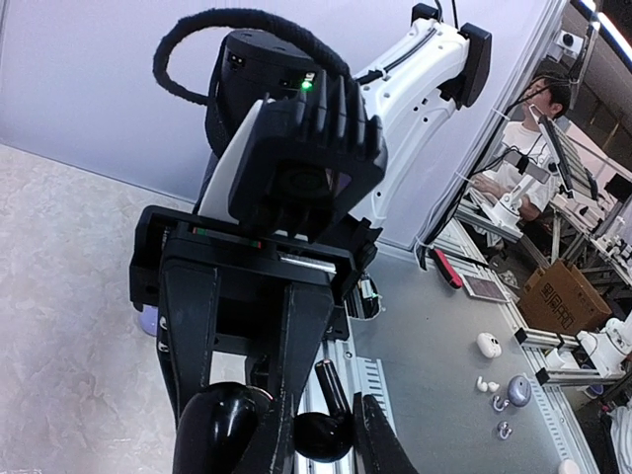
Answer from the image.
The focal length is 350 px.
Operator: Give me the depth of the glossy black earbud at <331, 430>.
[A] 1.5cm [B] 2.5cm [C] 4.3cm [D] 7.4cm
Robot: D
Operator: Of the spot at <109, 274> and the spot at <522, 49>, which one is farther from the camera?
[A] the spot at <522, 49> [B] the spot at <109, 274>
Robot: A
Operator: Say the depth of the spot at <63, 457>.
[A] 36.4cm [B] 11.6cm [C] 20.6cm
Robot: C
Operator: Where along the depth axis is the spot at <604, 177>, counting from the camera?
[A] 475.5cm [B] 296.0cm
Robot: B
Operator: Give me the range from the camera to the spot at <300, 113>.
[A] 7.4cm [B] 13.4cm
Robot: A
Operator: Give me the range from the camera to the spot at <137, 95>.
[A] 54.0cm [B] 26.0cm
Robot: A
